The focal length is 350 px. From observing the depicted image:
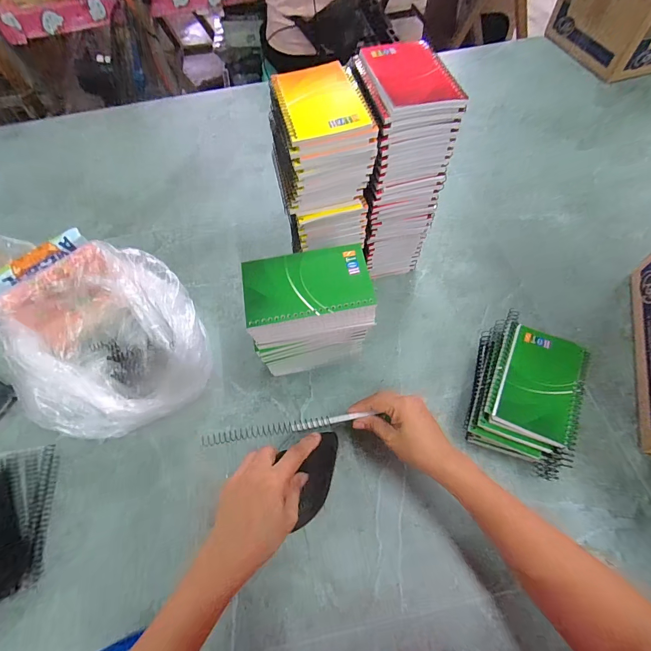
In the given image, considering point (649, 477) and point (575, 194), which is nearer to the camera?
point (649, 477)

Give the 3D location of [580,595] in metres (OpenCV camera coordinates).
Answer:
(0.212, 0.224, 0.288)

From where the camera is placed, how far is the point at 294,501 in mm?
343

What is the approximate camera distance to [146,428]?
49.7 cm

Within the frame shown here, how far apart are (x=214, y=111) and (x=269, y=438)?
0.796 metres

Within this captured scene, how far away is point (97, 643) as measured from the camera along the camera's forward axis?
39.3 cm

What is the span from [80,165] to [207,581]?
942 millimetres

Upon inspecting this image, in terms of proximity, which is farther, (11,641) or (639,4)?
(639,4)

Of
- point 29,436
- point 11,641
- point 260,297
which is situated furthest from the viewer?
point 29,436

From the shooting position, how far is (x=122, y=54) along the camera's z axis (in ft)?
4.469

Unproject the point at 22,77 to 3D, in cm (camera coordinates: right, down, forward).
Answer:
(-139.9, -114.4, 160.5)

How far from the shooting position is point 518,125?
0.793 m

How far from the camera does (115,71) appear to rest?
134.6 centimetres

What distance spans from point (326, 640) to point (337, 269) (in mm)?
398

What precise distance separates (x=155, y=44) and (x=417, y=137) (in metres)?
1.747

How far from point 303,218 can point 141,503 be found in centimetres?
41.9

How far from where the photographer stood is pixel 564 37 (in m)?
0.957

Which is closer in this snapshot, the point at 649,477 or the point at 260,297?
the point at 260,297

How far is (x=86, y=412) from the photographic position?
43.3 cm

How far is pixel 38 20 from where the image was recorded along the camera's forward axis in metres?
1.462

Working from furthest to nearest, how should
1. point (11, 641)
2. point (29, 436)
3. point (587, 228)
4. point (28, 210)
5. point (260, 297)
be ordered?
point (28, 210)
point (587, 228)
point (29, 436)
point (11, 641)
point (260, 297)

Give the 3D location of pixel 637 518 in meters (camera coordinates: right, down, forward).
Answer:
(0.365, 0.226, 0.407)

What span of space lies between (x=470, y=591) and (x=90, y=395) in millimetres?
495
